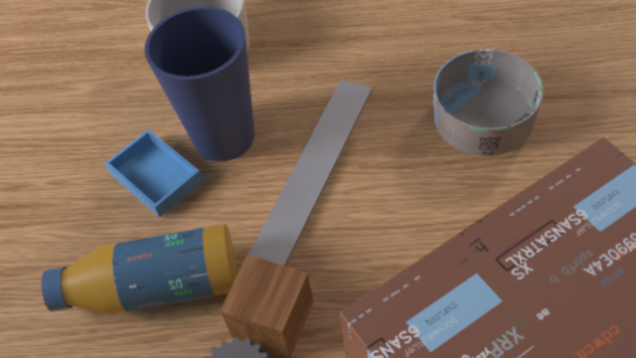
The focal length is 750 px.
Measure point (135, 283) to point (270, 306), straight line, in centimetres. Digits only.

9.6

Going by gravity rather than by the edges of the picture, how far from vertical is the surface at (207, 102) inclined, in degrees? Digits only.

6

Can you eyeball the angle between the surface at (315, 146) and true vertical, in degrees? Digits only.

90

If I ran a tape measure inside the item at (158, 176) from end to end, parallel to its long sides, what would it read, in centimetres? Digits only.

6.1

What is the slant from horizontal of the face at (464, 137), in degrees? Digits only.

87

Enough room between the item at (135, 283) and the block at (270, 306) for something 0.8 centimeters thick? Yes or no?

No.

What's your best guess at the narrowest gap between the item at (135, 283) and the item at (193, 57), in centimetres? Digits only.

7.8

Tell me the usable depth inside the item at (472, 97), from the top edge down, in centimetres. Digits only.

3.3

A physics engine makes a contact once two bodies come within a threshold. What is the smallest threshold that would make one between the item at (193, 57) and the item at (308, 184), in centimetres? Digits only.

4.4

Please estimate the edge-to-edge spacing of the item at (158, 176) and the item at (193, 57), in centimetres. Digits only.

1.5

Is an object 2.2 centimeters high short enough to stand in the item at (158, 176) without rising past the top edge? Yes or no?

No.

